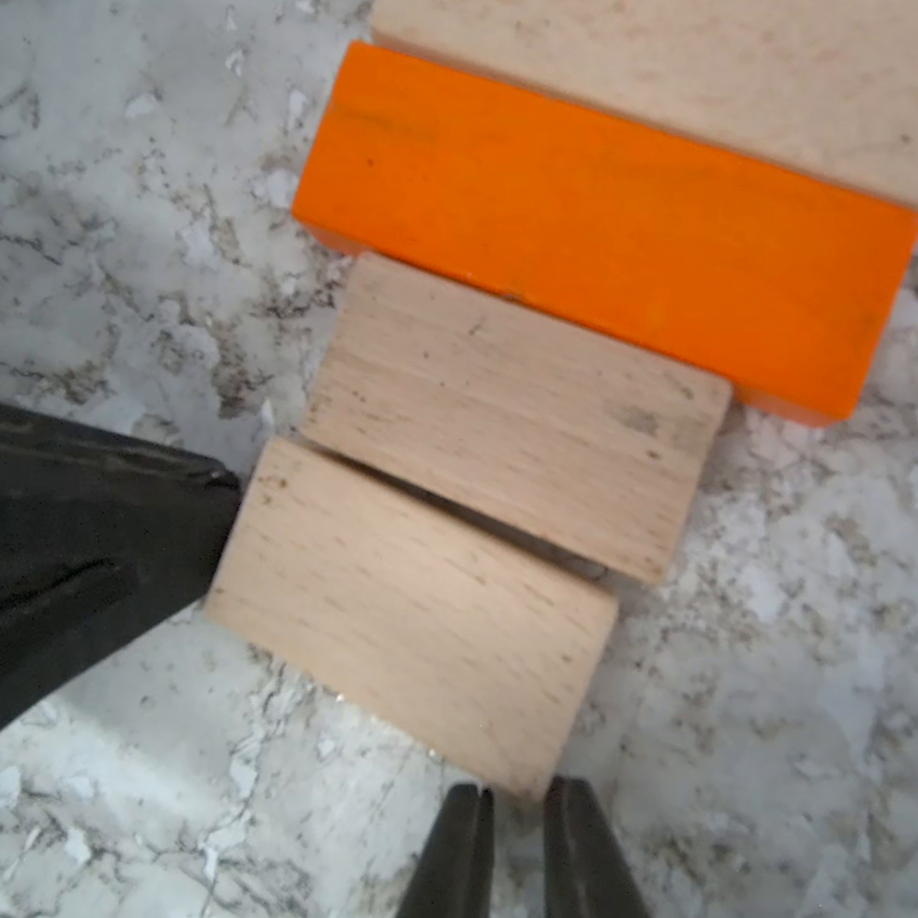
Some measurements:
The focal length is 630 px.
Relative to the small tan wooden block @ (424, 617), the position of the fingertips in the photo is lower.
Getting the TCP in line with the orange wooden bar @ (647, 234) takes 1 in right and 3 in up.
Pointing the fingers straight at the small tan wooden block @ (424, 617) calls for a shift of 0 in left and 1 in up.
